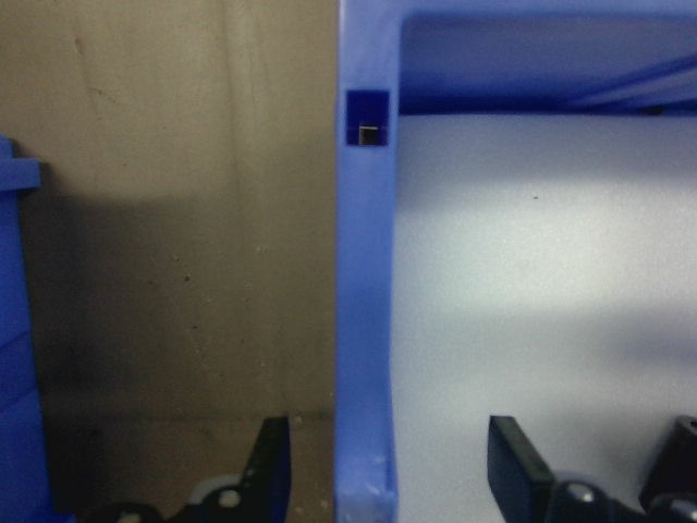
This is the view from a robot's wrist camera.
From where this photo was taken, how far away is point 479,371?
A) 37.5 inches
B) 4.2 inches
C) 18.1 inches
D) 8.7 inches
D
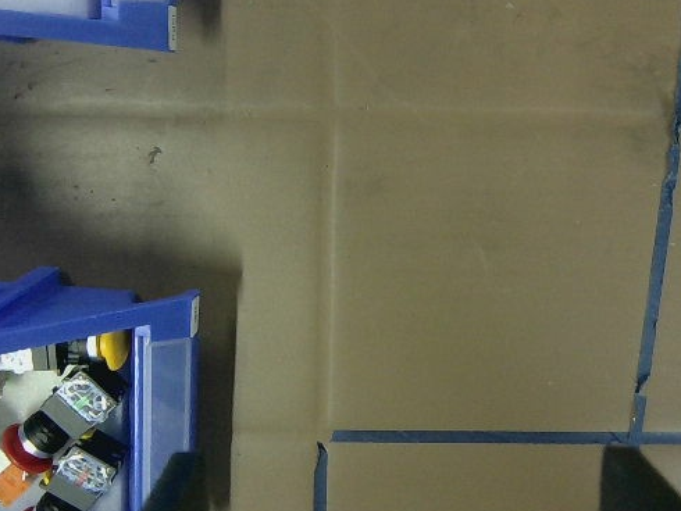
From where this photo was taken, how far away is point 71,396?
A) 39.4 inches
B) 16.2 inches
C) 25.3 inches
B
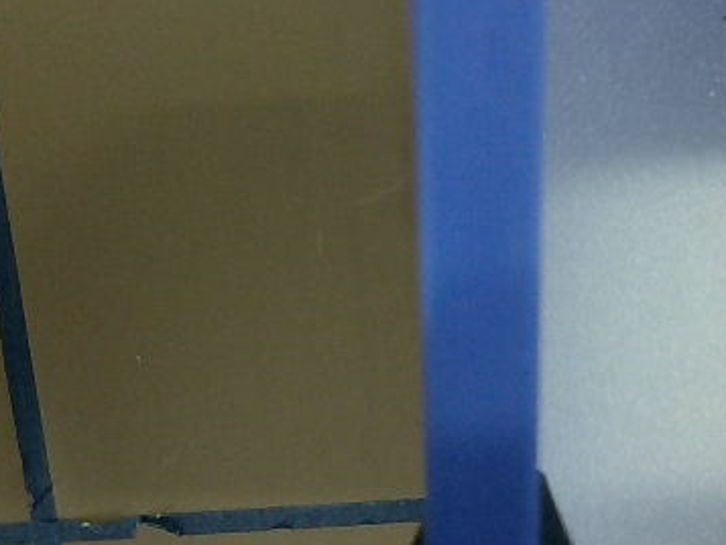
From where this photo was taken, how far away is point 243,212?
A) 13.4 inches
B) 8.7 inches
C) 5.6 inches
A
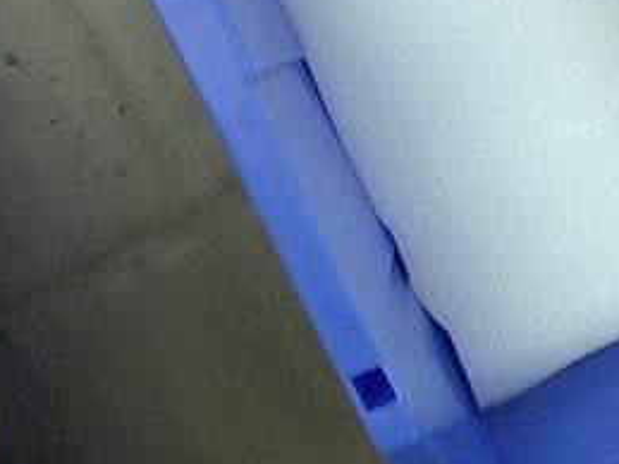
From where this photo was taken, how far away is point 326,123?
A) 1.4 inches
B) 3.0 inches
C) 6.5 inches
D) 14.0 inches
D
